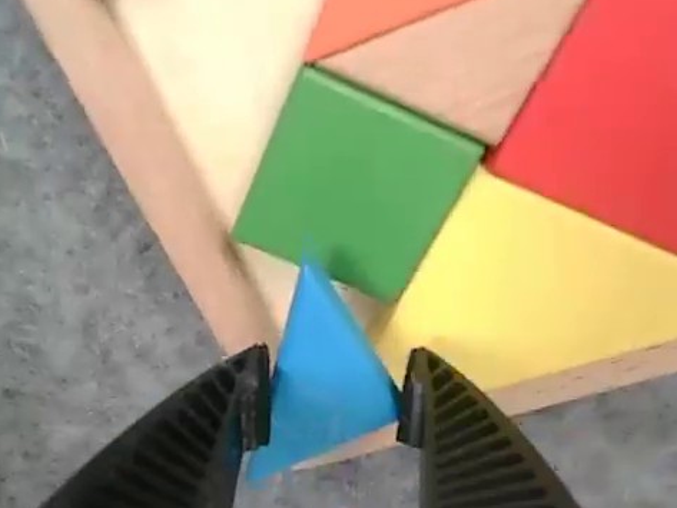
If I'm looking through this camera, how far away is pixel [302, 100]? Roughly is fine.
11 cm
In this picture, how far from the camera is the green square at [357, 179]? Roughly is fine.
12 cm
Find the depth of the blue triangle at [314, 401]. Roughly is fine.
12 cm
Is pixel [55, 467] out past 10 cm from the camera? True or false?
True
